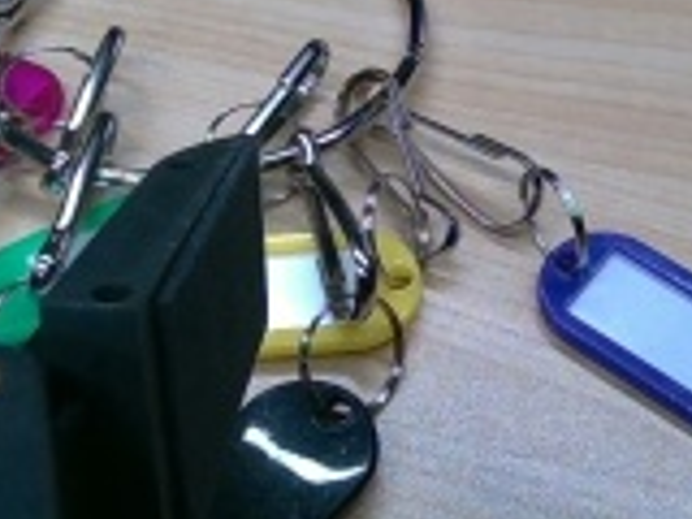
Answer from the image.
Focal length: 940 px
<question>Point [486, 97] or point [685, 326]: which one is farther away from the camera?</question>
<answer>point [486, 97]</answer>
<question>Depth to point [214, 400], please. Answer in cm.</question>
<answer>approximately 8.3 cm</answer>
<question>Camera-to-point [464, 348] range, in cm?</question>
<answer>approximately 14.3 cm</answer>
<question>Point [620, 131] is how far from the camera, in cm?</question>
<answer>approximately 16.7 cm</answer>
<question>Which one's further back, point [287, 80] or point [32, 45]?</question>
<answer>point [32, 45]</answer>
